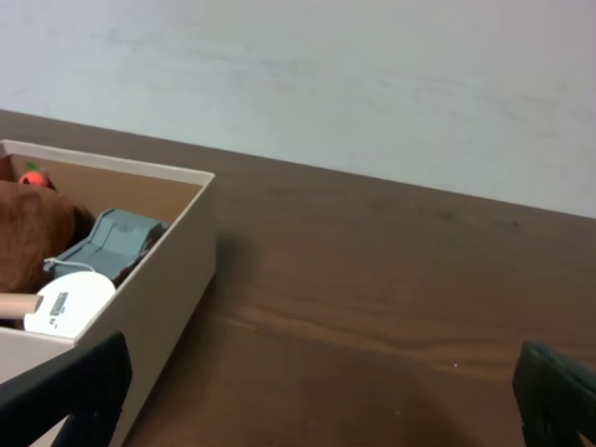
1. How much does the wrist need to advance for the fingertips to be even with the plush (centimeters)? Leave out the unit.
16.8
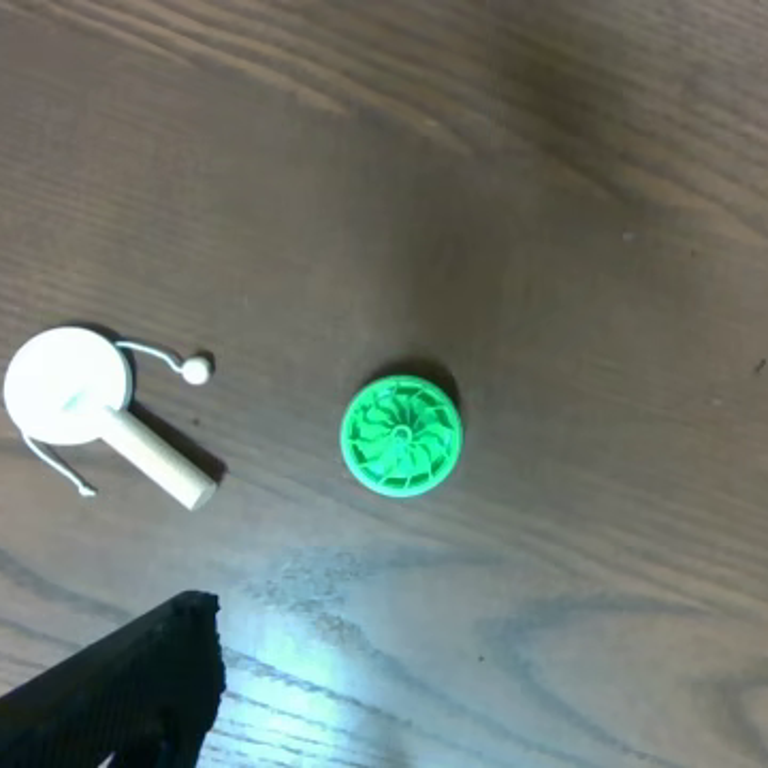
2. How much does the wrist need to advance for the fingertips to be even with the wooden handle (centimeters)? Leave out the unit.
18.3
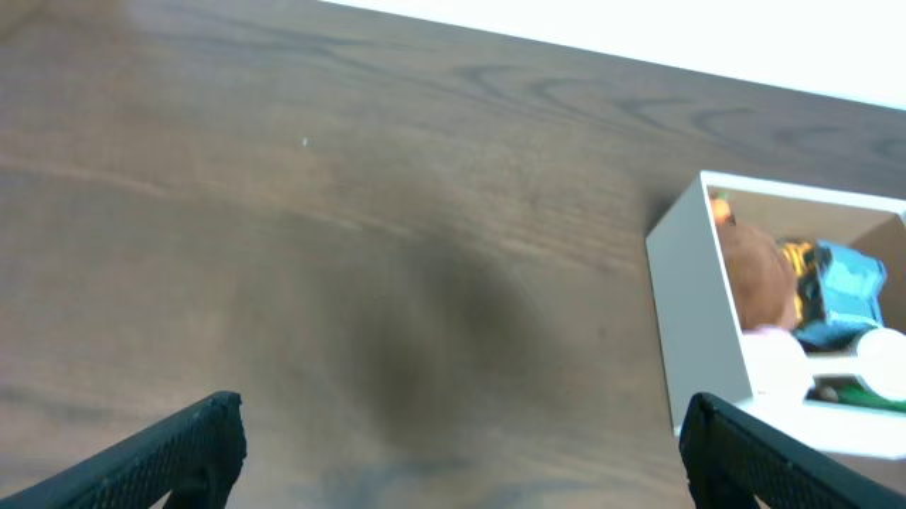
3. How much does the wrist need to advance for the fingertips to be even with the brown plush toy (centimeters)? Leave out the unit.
22.6
